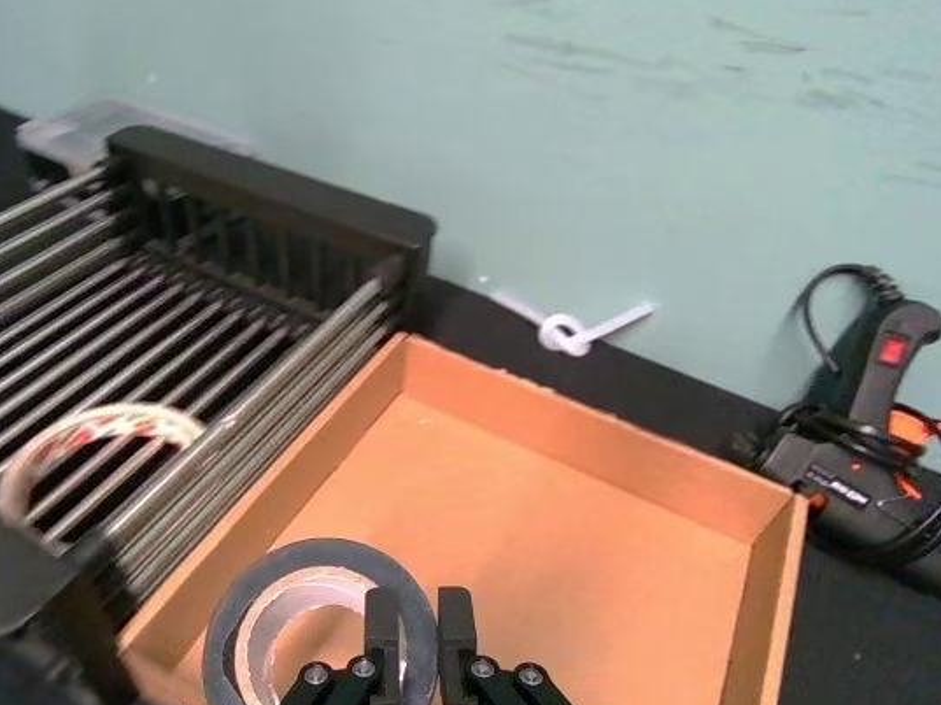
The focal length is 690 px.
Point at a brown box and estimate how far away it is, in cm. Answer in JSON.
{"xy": [628, 562], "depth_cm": 30.9}
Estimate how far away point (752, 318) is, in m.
0.365
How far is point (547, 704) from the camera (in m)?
0.144
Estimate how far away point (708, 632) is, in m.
0.285
